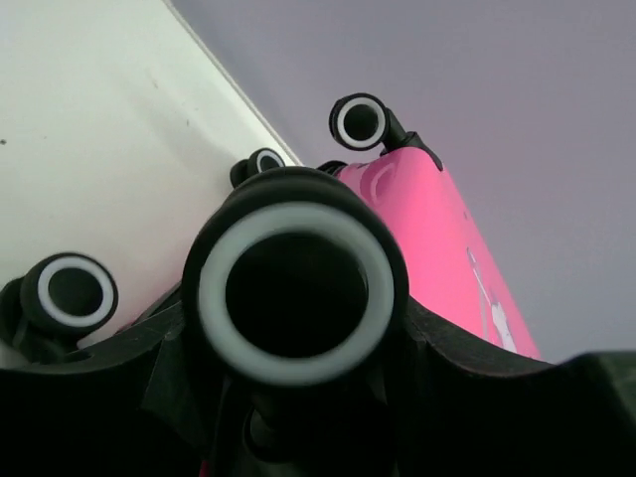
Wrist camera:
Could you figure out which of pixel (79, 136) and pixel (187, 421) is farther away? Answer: pixel (79, 136)
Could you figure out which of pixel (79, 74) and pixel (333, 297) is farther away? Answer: pixel (79, 74)
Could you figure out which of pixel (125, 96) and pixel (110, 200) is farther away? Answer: pixel (125, 96)
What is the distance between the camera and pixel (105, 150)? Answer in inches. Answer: 13.4
